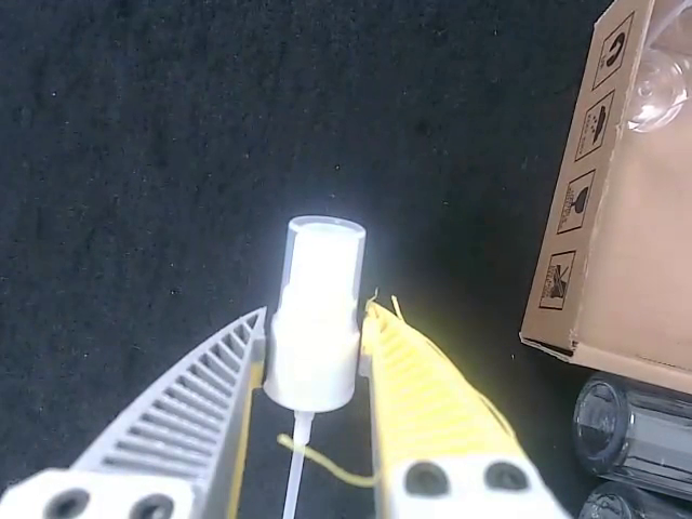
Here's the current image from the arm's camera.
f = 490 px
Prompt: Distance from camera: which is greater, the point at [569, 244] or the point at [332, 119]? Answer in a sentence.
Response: The point at [332, 119] is farther.

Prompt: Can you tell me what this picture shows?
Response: A gripper with one grey and one yellow finger holds a white spray pump top with a clear cap above a dark surface, near a cardboard box and some clear containers.

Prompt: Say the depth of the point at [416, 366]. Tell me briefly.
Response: Depth: 0.107 m.

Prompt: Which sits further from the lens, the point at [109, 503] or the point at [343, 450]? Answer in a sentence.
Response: I think the point at [343, 450].

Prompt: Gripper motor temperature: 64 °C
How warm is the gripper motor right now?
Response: The gripper motor is at 64 °C.

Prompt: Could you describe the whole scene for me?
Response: Two ribbed gripper fingers, one grey and one yellow with frayed strands, pinch a white spray top that has a clear cap and a thin tube hanging below it. The surface underneath is dark and looks like fabric. On the right there is an open cardboard box with clear items inside, and clear cylindrical containers lie below it.

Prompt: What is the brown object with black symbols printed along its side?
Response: It is an open cardboard box.

